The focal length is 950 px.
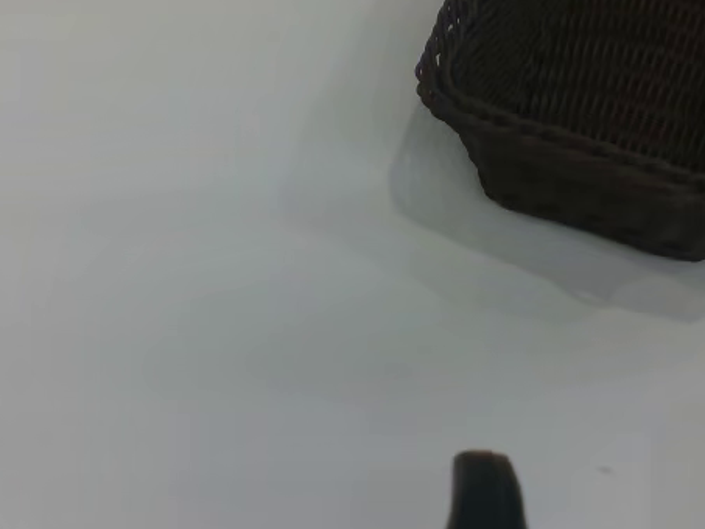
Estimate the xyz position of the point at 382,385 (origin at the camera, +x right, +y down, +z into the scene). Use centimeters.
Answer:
(1.6, 6.4, 50.2)

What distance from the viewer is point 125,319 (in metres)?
0.523

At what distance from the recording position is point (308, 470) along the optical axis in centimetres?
48.2

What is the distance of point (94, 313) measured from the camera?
525 mm

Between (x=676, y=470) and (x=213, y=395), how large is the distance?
0.788 ft

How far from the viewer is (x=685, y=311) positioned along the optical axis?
517 millimetres

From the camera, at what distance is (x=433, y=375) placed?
19.84 inches

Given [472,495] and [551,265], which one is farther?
[551,265]

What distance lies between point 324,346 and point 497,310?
97mm

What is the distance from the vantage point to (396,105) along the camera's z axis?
1.923 feet

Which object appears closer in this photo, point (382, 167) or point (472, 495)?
point (472, 495)

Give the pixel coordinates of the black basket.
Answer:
(648, 87)

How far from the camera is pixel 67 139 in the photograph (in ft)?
1.898

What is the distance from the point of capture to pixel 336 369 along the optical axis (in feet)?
1.662

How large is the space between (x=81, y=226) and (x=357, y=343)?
173mm

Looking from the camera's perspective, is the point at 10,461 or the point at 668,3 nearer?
the point at 10,461

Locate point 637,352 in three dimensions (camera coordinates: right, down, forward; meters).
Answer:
(0.153, 0.047, 0.507)

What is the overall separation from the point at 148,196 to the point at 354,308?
0.458 ft
